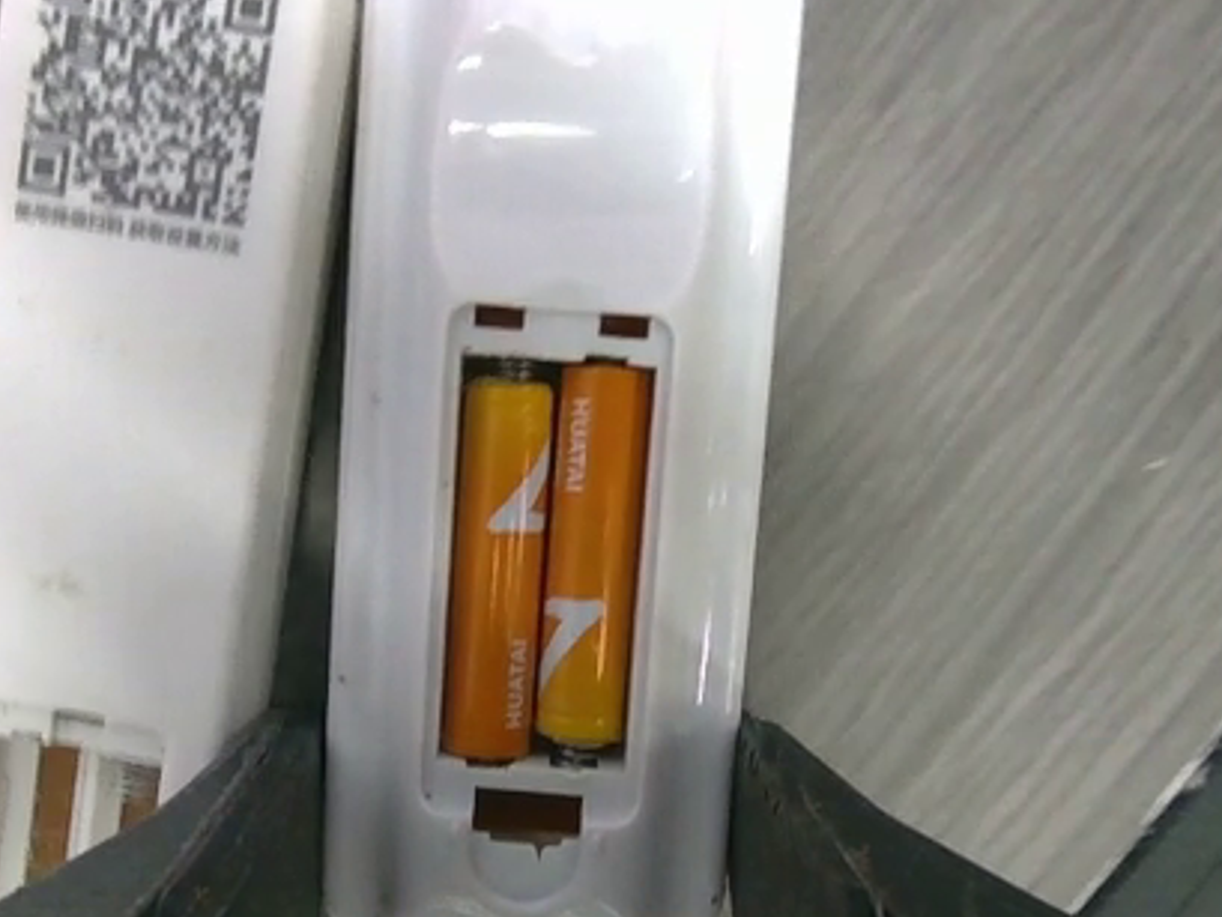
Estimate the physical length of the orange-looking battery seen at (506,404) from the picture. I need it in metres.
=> around 0.044 m
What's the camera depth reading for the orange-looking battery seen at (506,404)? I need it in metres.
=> around 0.127 m
